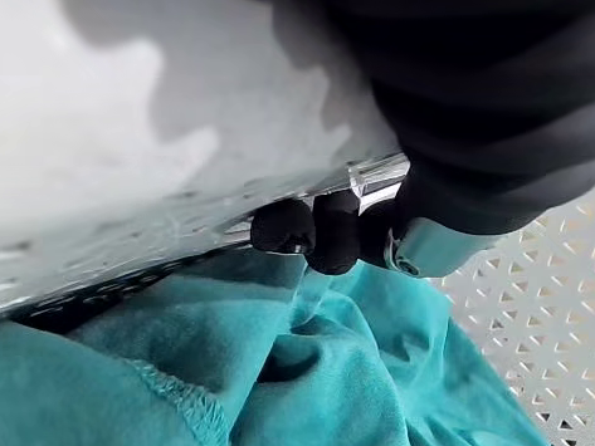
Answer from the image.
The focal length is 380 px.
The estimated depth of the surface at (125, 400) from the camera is 7.7 centimeters.
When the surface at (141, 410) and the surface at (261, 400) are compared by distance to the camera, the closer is the surface at (141, 410).
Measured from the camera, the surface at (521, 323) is 19.0 centimeters away.
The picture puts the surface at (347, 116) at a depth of 6.4 centimeters.
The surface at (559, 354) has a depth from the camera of 18.3 centimeters.
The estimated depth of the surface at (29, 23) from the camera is 3.5 centimeters.
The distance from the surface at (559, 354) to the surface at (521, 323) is 2.0 centimeters.
